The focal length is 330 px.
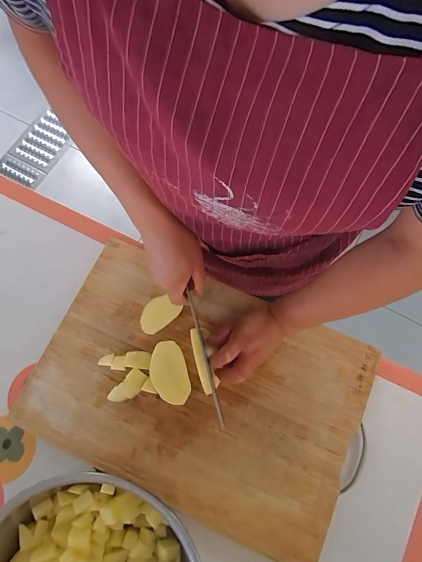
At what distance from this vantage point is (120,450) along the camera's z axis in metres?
0.48

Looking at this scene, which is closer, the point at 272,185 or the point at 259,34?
the point at 259,34

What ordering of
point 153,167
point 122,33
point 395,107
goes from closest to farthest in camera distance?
point 395,107 < point 122,33 < point 153,167

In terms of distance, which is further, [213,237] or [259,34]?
[213,237]

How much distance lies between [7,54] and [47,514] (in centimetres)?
250.2

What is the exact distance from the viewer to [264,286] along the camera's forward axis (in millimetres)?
696

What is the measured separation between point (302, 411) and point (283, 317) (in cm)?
15.8

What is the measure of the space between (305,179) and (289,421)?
40.5 cm

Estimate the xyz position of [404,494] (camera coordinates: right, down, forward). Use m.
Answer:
(0.294, 0.325, 0.476)

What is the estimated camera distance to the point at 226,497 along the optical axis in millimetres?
456

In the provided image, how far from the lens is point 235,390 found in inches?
19.94

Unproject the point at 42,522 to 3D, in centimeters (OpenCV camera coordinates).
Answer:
(-23.0, 33.1, 43.1)

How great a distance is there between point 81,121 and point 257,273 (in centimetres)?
36.6

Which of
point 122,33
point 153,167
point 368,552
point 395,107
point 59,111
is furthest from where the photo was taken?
point 368,552

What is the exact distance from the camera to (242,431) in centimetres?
48.7

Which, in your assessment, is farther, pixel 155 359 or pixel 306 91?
pixel 155 359

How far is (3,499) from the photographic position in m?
0.49

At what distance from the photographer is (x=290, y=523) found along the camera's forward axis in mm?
443

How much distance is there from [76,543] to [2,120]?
7.215ft

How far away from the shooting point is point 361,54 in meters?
0.16

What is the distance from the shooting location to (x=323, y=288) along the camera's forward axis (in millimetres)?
427

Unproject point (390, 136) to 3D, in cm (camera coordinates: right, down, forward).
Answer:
(9.2, -7.3, 17.2)

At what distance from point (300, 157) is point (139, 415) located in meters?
0.44
